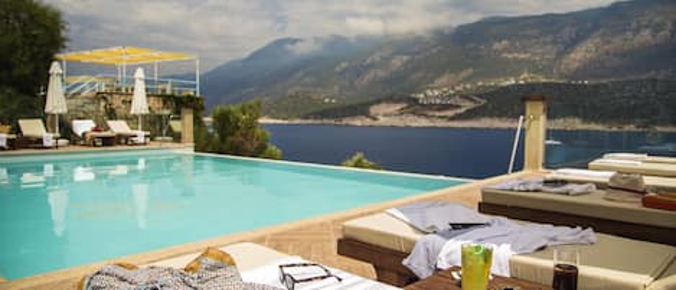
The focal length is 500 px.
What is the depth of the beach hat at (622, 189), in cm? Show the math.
Edge pixels: (604, 191), (646, 191)
Real span ≈ 28.6 cm
Apparent span = 646 − 604 = 42 px
Distance = focal length × real span / apparent span = 500 × 28.6 / 42 = 340.5 cm
